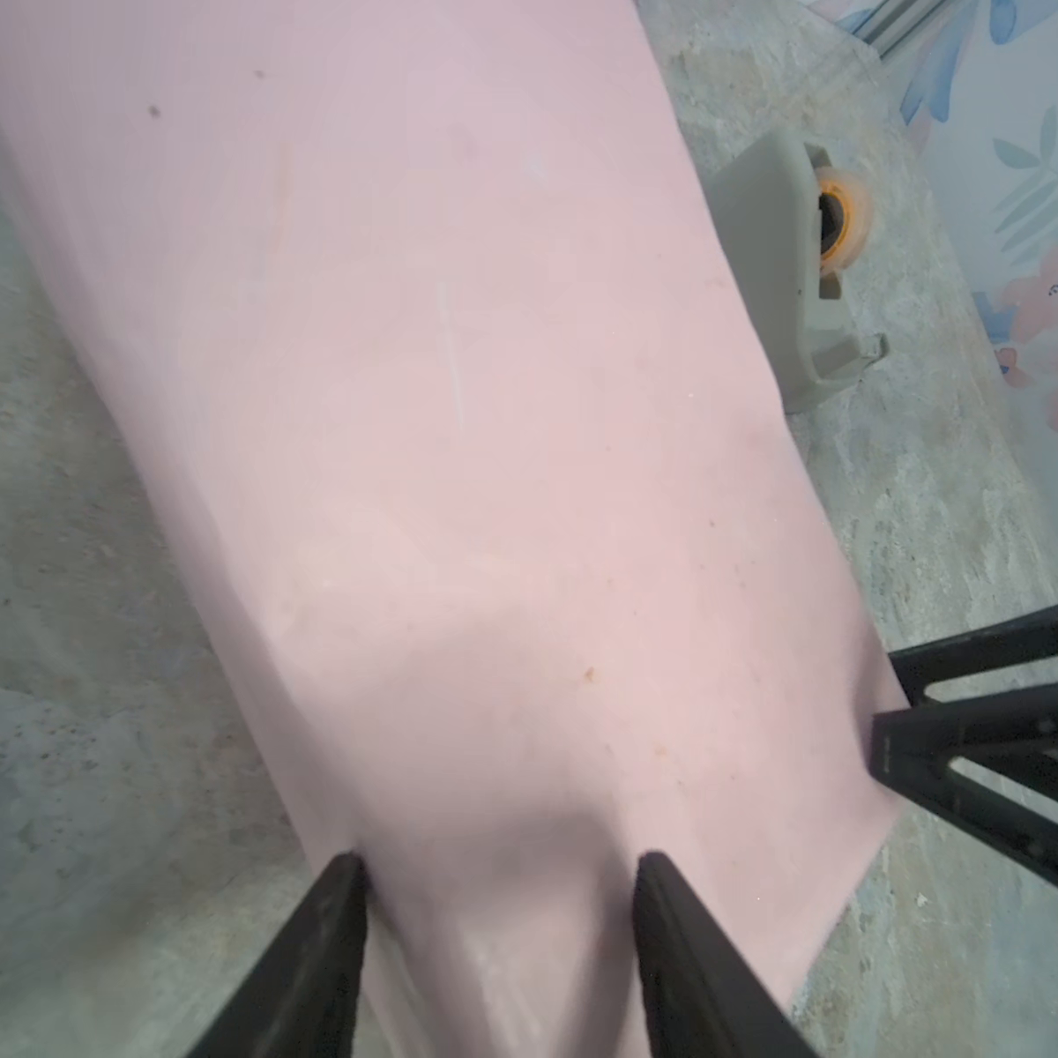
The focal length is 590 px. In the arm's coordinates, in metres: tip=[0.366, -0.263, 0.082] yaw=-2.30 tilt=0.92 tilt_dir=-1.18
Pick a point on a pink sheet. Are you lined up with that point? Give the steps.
Pink sheet: pixel (364, 218)
Where the gripper would land if lowered straight down: (502, 885)
Offset right in the picture ≈ -0.034 m
Offset up in the picture ≈ 0.096 m
Picture right, in the arm's axes = (cos(yaw), sin(yaw)) = (cos(-2.30), sin(-2.30)) = (-0.666, -0.746)
Picture up, in the arm's axes = (-sin(yaw), cos(yaw)) = (0.746, -0.666)
Move = offset right × picture right + offset up × picture up = -0.034 × (-0.666, -0.746) + 0.096 × (0.746, -0.666) = (0.094, -0.039) m
New position = tip + move = (0.366, -0.263) + (0.094, -0.039) = (0.460, -0.302) m
Distance to move = √(0.094² + (-0.039)²) = 0.102 m
Lined up (within 0.02 m)? 0.102 ≥ 0.02, so no
